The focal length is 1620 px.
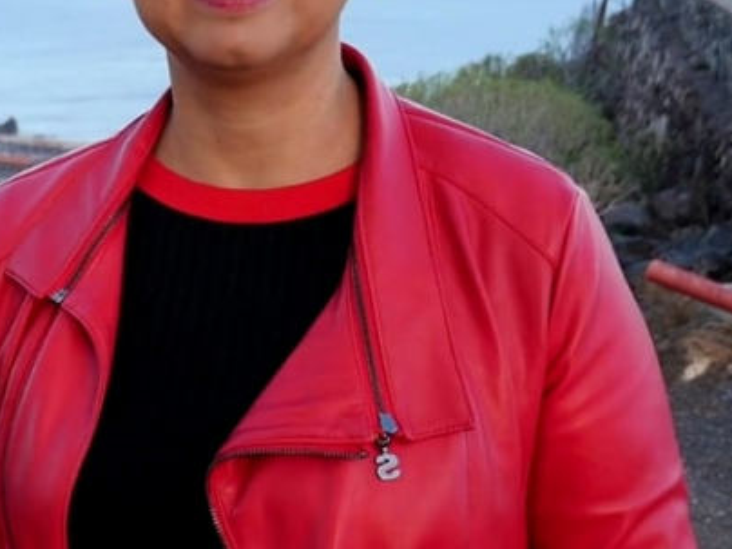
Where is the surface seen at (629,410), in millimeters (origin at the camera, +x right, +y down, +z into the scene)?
(258, 133, 1642)

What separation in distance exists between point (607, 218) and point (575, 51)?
35.0 ft

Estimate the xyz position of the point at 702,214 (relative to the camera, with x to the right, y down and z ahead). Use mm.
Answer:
(2574, -470, 12834)

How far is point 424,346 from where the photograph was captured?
1621mm

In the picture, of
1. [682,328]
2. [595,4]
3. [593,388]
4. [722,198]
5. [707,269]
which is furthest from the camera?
[595,4]

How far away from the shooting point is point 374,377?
63.1 inches

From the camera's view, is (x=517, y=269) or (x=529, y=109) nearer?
(x=517, y=269)

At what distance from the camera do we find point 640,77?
62.2ft

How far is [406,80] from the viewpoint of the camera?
18.3 m

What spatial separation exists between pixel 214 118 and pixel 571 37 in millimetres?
22323

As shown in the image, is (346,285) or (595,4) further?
(595,4)

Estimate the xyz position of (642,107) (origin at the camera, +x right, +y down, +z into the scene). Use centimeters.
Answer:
(294, -180, 1772)

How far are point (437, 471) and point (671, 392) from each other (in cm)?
653

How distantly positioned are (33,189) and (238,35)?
350 mm

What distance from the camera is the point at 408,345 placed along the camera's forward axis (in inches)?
63.8

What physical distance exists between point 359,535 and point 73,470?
31 centimetres

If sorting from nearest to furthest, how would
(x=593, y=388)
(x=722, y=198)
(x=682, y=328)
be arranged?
1. (x=593, y=388)
2. (x=682, y=328)
3. (x=722, y=198)

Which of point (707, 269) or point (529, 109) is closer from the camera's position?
point (707, 269)

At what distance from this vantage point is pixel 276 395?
63.5 inches

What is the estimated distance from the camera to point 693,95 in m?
15.1

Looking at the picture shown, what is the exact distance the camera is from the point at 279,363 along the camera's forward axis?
171 cm

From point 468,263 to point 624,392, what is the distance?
0.20 m

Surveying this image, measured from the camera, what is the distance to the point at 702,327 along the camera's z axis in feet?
28.5
